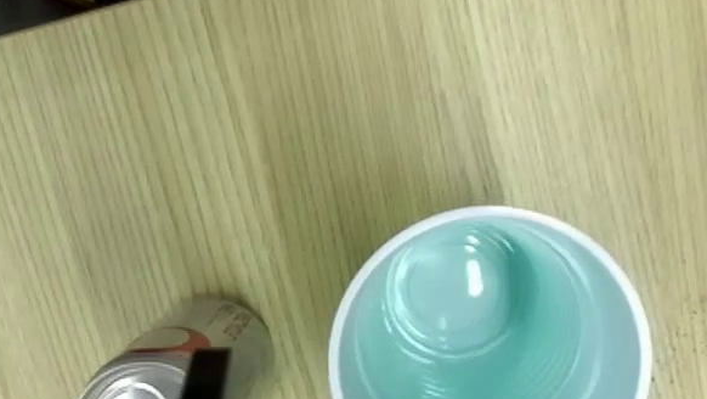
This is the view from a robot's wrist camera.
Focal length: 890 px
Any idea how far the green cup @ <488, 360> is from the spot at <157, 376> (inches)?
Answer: Approx. 5.7 inches
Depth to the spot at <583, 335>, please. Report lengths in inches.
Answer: Approx. 11.8 inches
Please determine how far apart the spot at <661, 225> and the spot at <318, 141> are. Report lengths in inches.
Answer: Approx. 5.7 inches
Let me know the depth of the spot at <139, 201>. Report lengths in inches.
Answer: Approx. 15.0 inches
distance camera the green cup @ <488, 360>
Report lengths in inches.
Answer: Approx. 14.1 inches
